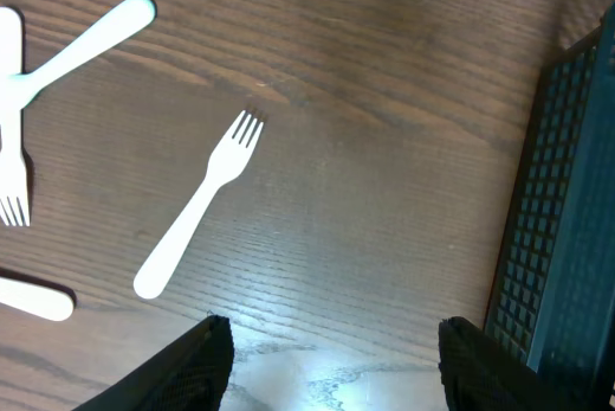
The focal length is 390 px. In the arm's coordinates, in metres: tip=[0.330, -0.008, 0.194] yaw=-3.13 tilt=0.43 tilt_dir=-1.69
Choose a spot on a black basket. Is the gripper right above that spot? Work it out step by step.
Black basket: pixel (596, 308)
Going straight down, the gripper lands at: (313, 236)
Error right in the picture ≈ 0.230 m
Error up in the picture ≈ -0.057 m
Picture right, in the arm's axes = (cos(yaw), sin(yaw)) = (cos(-3.13), sin(-3.13)) = (-1.000, -0.012)
Picture up, in the arm's axes = (-sin(yaw), cos(yaw)) = (0.012, -1.000)
Move = error right · picture right + error up · picture up = 0.230 · (-1.000, -0.012) + (-0.057) · (0.012, -1.000) = (-0.231, 0.054) m
Goal = tip + move = (0.330, -0.008) + (-0.231, 0.054) = (0.099, 0.046) m
Length of the move = √((-0.231)² + 0.054²) = 0.237 m
Lined up (within 0.02 m)? 0.237 ≥ 0.02, so no
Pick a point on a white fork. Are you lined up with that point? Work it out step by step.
White fork: pixel (231, 154)
Going straight down, the gripper lands at: (313, 236)
Error right in the picture ≈ -0.062 m
Error up in the picture ≈ 0.062 m
Picture right, in the arm's axes = (cos(yaw), sin(yaw)) = (cos(-3.13), sin(-3.13)) = (-1.000, -0.012)
Picture up, in the arm's axes = (-sin(yaw), cos(yaw)) = (0.012, -1.000)
Move = error right · picture right + error up · picture up = -0.062 · (-1.000, -0.012) + 0.062 · (0.012, -1.000) = (0.063, -0.061) m
Goal = tip + move = (0.330, -0.008) + (0.063, -0.061) = (0.393, -0.069) m
Length of the move = √(0.063² + (-0.061)²) = 0.088 m
Lined up (within 0.02 m)? 0.088 ≥ 0.02, so no
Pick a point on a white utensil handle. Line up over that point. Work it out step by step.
White utensil handle: pixel (157, 269)
Going straight down, the gripper lands at: (313, 236)
Error right in the picture ≈ -0.118 m
Error up in the picture ≈ -0.027 m
Picture right, in the arm's axes = (cos(yaw), sin(yaw)) = (cos(-3.13), sin(-3.13)) = (-1.000, -0.012)
Picture up, in the arm's axes = (-sin(yaw), cos(yaw)) = (0.012, -1.000)
Move = error right · picture right + error up · picture up = -0.118 · (-1.000, -0.012) + (-0.027) · (0.012, -1.000) = (0.118, 0.028) m
Goal = tip + move = (0.330, -0.008) + (0.118, 0.028) = (0.448, 0.020) m
Length of the move = √(0.118² + 0.028²) = 0.121 m
Lined up already (within 0.02 m)? 0.121 ≥ 0.02, so no
